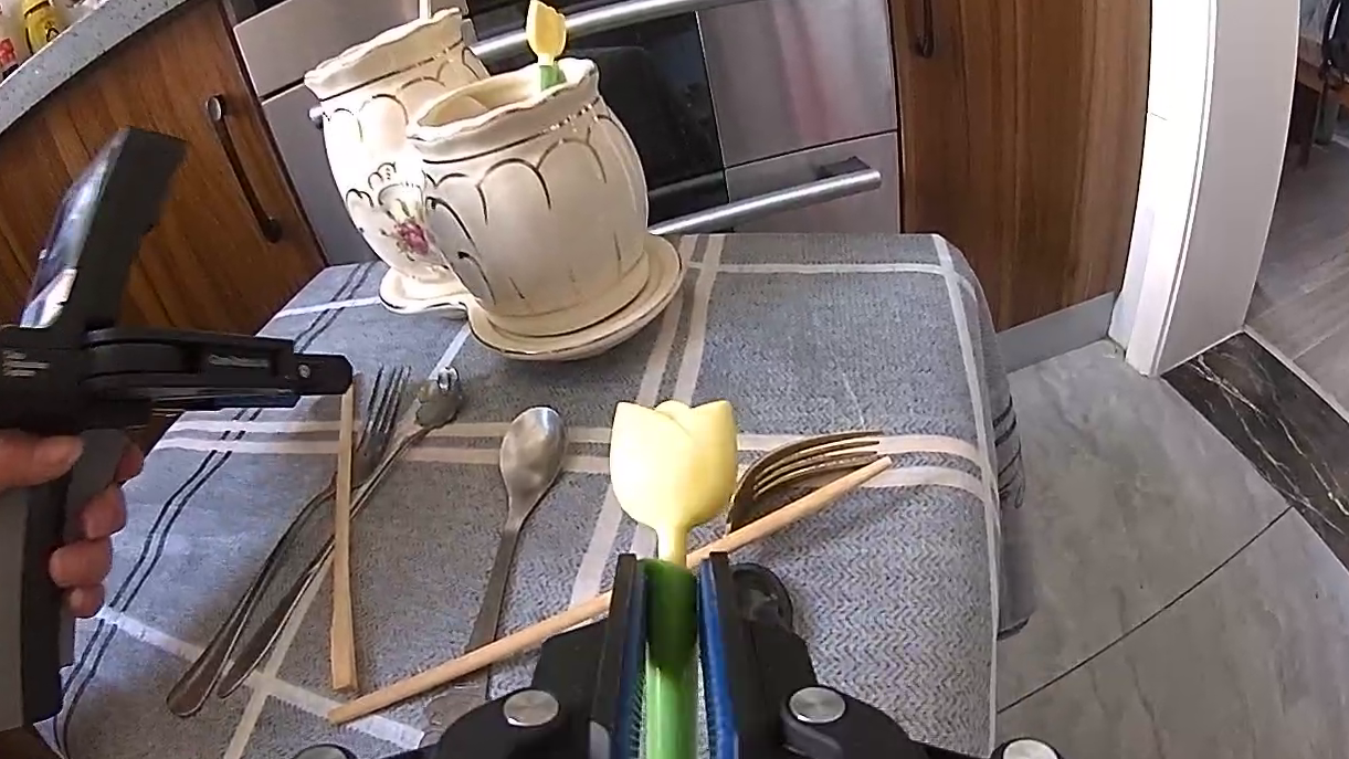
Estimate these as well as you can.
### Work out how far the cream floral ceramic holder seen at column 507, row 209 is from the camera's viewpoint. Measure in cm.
~23.3 cm

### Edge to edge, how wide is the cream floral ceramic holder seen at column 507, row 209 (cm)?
~8.6 cm

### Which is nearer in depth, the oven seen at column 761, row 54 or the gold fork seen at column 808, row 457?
the gold fork

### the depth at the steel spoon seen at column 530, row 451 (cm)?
~24.3 cm

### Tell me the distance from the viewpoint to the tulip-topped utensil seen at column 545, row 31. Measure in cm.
~25.4 cm

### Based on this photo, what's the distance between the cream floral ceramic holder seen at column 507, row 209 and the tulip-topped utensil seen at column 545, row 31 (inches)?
~3.6 in

